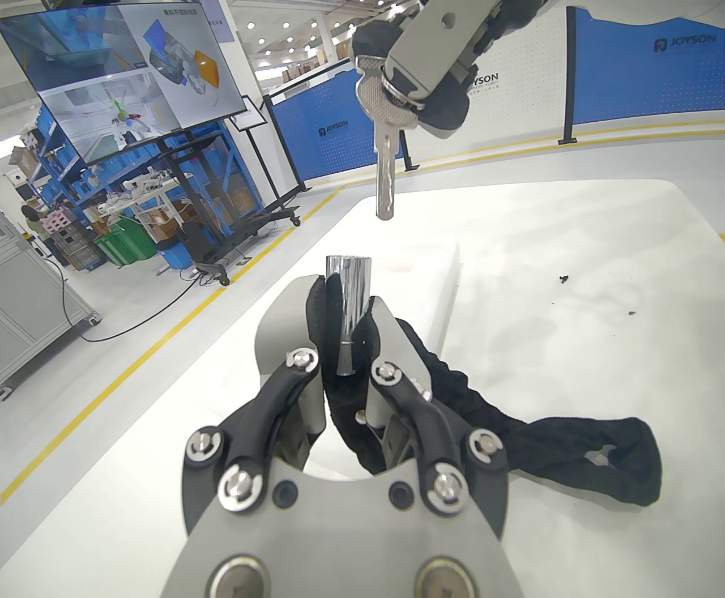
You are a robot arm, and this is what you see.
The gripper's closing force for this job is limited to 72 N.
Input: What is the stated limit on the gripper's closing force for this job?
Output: The closing force is limited to 72 N.
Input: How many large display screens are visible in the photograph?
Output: One display screen.
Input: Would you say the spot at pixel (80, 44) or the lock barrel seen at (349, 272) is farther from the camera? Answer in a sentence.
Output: When the spot at pixel (80, 44) and the lock barrel seen at (349, 272) are compared by camera distance, the farther is the spot at pixel (80, 44).
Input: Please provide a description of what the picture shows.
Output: In a bright industrial workspace, a gripper holds a shiny metal cylinder above a white work surface while another gripper holds a key-shaped metal object above it.
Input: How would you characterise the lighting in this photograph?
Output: The scene is brightly lit by indoor lighting.
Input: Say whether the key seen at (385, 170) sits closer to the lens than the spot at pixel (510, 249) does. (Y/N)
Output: Y.
